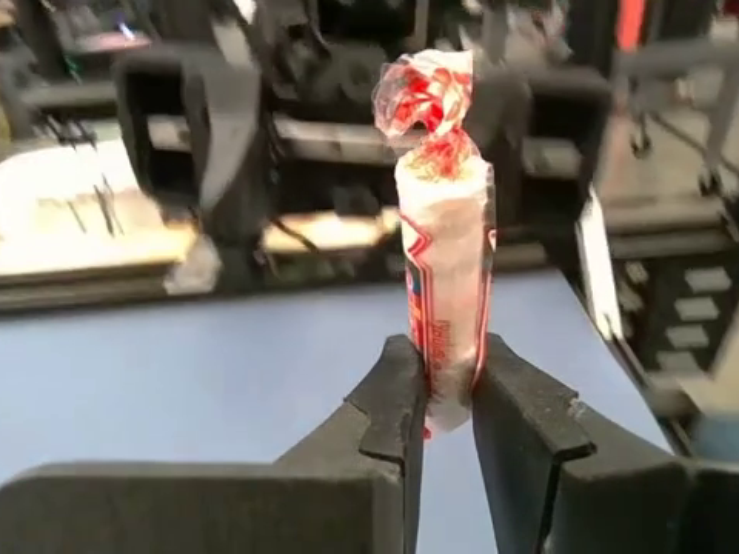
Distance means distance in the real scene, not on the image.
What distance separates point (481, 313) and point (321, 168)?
0.443ft

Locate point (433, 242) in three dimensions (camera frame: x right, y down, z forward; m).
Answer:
(0.009, -0.005, 0.072)

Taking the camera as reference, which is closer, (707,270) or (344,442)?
(344,442)

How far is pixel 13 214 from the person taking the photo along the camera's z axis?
1.598 m

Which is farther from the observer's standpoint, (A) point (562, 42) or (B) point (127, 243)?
(B) point (127, 243)

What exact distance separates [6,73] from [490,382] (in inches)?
187.41

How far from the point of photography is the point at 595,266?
482mm

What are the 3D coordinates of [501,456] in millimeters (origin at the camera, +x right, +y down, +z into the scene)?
(22, 30, 82)

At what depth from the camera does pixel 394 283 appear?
0.559 metres

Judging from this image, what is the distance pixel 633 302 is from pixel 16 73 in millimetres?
4574

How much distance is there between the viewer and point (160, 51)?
180mm

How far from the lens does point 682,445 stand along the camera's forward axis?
0.354 meters

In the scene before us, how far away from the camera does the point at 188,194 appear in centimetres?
20.9

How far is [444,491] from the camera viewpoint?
0.345m

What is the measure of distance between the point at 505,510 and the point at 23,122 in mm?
4751

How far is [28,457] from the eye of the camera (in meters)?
0.410

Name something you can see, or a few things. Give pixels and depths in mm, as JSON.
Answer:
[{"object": "pink-and-white stick", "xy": [445, 268], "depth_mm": 74}]

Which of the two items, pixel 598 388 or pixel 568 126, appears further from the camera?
pixel 598 388
